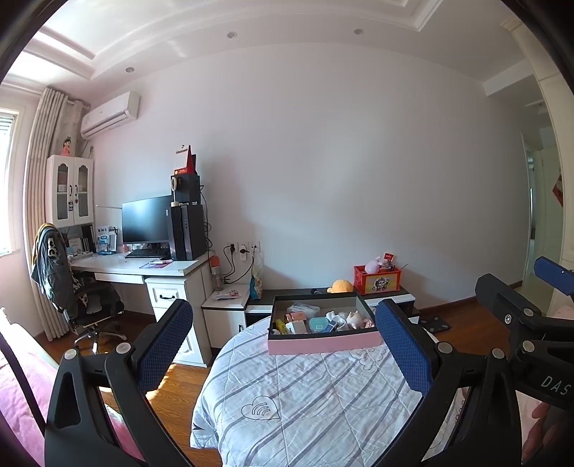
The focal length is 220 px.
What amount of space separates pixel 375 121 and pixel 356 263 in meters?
1.197

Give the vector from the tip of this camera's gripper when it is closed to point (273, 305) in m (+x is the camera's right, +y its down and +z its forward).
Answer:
(-0.025, 0.171, 0.512)

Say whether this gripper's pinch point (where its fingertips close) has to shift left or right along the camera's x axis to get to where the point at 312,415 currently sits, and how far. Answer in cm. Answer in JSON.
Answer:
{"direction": "right", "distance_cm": 5.2}

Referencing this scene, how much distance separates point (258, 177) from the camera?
163.6 cm

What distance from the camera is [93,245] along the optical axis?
5.682 ft

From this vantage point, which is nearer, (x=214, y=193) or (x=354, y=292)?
(x=354, y=292)

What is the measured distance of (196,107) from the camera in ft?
5.198

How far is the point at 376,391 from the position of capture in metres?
0.322

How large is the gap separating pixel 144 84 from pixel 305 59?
65.20 inches

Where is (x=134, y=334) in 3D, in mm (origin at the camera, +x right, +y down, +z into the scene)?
(-1357, 900, 1550)

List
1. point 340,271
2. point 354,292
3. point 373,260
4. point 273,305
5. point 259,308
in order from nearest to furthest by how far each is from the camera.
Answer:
point 273,305
point 354,292
point 259,308
point 373,260
point 340,271

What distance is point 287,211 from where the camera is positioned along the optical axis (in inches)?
65.19

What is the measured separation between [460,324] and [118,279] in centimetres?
278.9

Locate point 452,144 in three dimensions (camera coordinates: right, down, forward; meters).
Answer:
(1.641, -0.883, 1.517)

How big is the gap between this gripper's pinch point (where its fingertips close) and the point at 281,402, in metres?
0.333

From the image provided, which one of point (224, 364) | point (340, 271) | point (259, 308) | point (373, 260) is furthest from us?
point (340, 271)

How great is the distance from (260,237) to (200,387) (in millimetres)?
1170

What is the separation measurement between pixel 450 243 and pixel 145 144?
2.994 m

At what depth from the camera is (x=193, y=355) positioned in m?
1.265

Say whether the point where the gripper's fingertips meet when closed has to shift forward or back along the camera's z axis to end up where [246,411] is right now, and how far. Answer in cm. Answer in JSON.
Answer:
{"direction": "forward", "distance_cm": 17.0}

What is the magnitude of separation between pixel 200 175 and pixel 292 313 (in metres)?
1.443

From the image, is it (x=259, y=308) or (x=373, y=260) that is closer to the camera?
(x=259, y=308)

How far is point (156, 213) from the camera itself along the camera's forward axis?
5.032 ft

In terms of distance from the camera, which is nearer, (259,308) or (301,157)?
(259,308)

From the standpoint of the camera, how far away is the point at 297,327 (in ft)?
1.766

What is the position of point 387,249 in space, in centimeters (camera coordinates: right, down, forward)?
(85.5, 10.0, 166.1)

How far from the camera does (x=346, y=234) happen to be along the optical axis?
1659 millimetres
